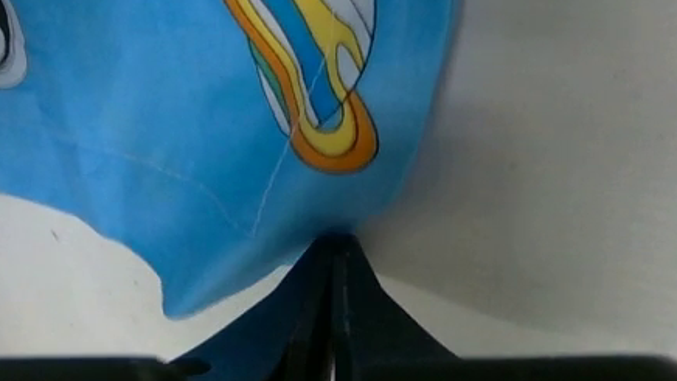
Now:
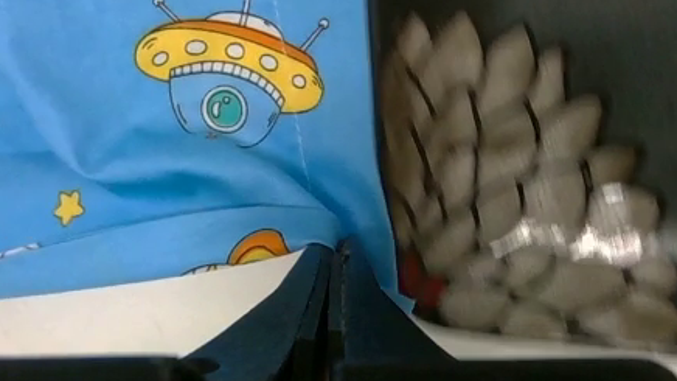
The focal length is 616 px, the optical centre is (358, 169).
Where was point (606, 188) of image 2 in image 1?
out of view
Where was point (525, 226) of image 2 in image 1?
out of view
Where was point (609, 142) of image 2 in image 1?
out of view
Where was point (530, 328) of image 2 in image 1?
out of view
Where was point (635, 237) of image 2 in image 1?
out of view
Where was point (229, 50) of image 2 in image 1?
out of view
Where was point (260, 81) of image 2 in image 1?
out of view
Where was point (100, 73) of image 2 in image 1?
out of view
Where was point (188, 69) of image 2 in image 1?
out of view
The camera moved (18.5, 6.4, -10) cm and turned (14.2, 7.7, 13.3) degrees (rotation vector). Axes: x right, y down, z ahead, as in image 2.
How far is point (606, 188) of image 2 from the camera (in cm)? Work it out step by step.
Match in image 1: out of view, so can't triangulate
Estimated depth ≈ 15.5 cm
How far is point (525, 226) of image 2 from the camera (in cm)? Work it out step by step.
Match in image 1: out of view, so can't triangulate
Estimated depth ≈ 15.9 cm
